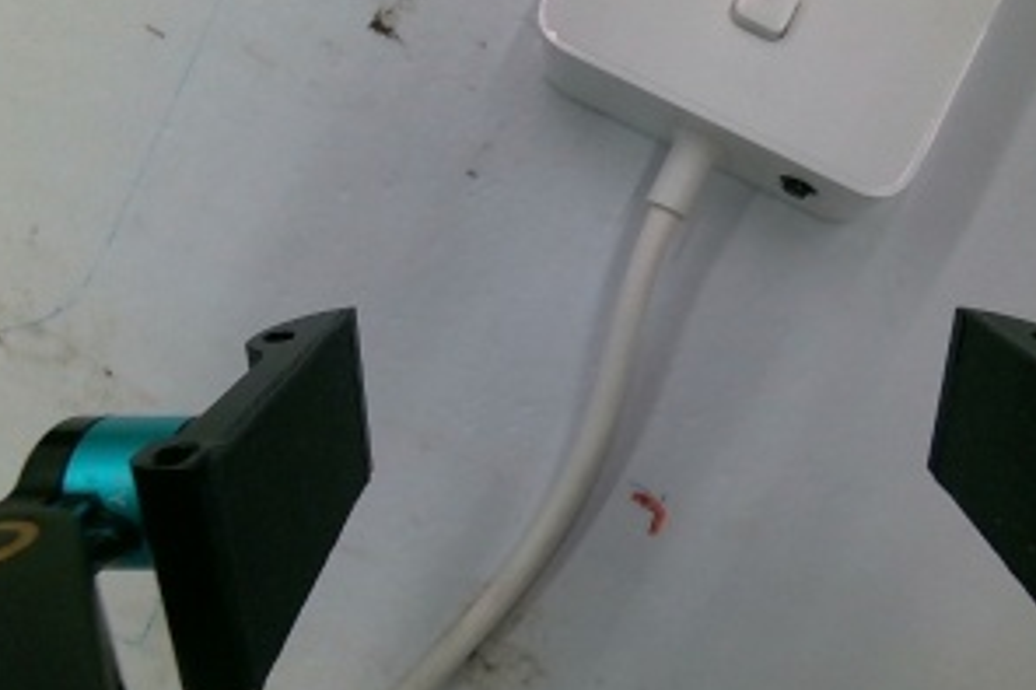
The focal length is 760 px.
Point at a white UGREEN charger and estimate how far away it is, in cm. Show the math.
Location: (778, 36)
Opposite edges: (551, 70), (964, 70)
Apparent size = 964 − 551 = 413 px
Actual size ≈ 8.7 cm
Distance = focal length × actual size ÷ apparent size = 760 × 8.7 ÷ 413 = 16.0 cm
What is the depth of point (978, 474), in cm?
9.9
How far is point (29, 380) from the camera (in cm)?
19.3
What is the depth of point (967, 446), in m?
0.10
